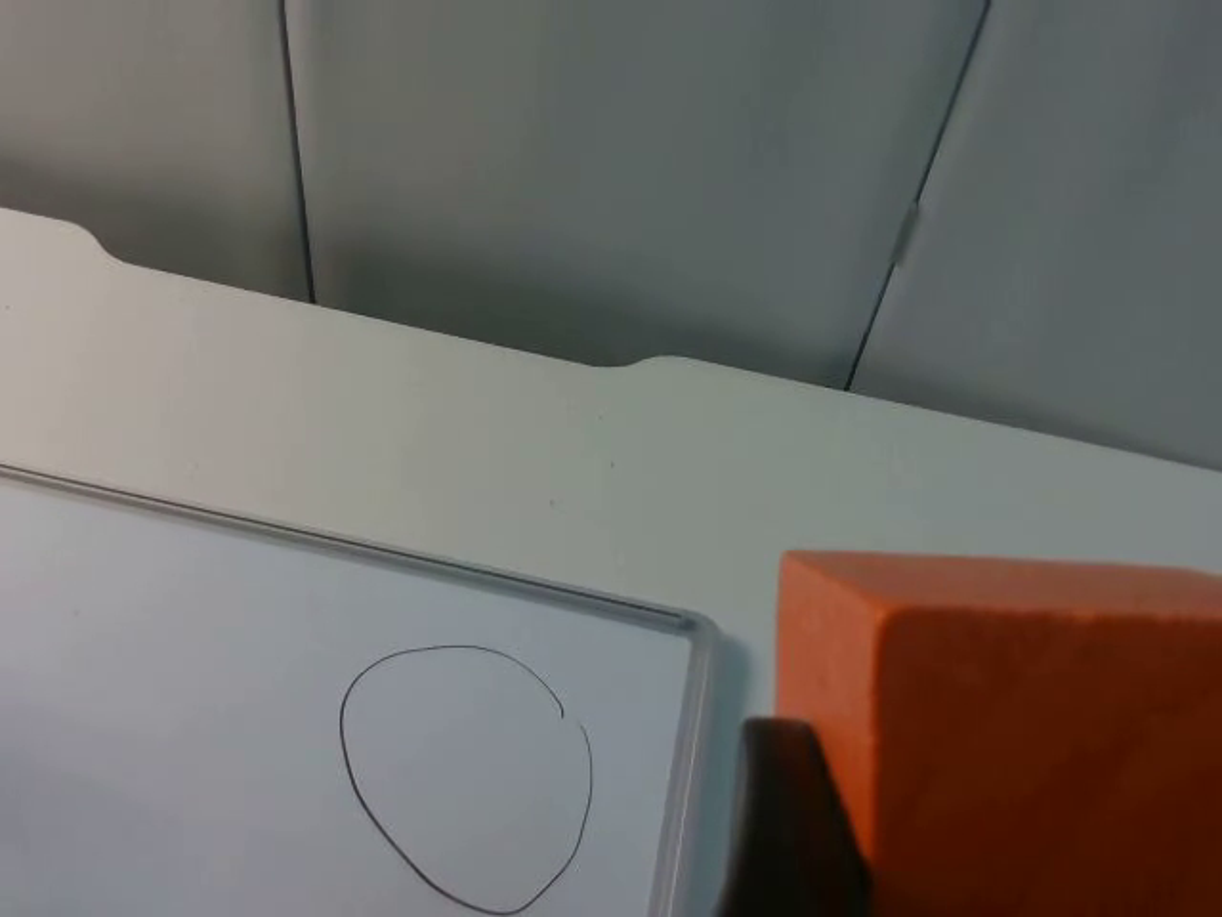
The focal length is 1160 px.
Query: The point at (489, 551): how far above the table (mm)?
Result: around 0 mm
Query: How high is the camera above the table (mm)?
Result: around 519 mm
